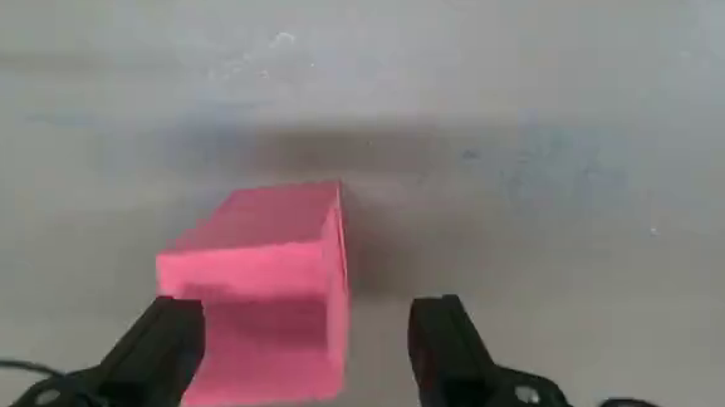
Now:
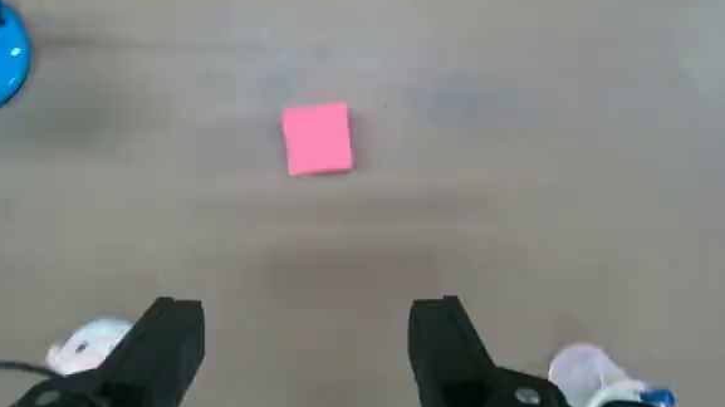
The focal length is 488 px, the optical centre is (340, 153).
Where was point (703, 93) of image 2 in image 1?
out of view
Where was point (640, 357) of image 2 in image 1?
out of view
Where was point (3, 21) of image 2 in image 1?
out of view
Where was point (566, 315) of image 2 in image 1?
out of view
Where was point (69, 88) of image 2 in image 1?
out of view
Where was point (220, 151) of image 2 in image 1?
[92, 264]
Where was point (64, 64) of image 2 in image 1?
out of view
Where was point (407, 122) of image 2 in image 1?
[455, 207]
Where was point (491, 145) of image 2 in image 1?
[611, 247]
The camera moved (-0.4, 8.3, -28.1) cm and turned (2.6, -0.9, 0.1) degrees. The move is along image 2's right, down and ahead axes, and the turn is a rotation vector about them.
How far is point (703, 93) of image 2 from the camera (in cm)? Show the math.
Match in image 1: out of view, so can't triangulate
Depth by eye ≈ 58.5 cm
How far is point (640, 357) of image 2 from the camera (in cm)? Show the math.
Match in image 1: out of view, so can't triangulate
Depth by eye ≈ 60.8 cm
